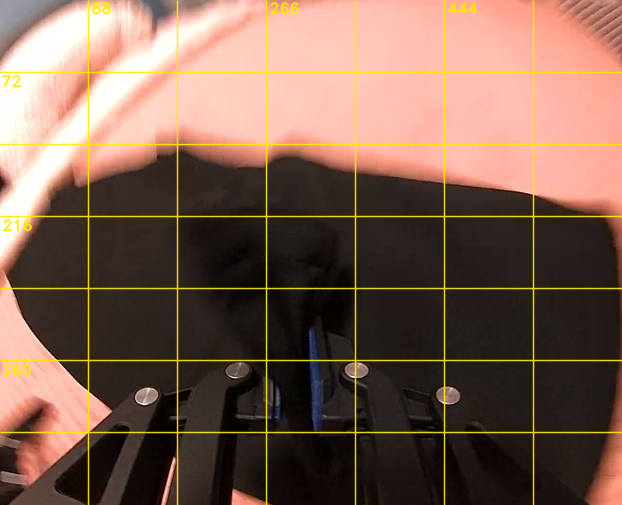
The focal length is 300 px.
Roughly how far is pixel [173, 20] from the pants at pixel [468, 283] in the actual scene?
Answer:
A string stretched from pixel [173, 20] to the pants at pixel [468, 283] would measure 170.5 cm.
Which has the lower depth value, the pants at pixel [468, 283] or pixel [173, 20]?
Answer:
Looking at the pants at pixel [468, 283] and pixel [173, 20], what sits nearer the lens is the pants at pixel [468, 283].
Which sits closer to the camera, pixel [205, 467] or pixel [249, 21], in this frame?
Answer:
From the camera's viewpoint, the closer of pixel [205, 467] and pixel [249, 21] is pixel [205, 467].
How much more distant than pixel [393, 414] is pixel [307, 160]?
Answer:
Taking pixel [393, 414] as the reference, pixel [307, 160] is farther away by 19.1 cm.
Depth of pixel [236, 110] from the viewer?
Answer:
Seen from the camera, pixel [236, 110] lies at a depth of 35.5 cm.
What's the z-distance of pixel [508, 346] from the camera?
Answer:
From where the picture was taken, pixel [508, 346] is about 13.3 cm away.
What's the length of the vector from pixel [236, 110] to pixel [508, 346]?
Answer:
From pixel [236, 110] to pixel [508, 346] it is 39.0 cm.
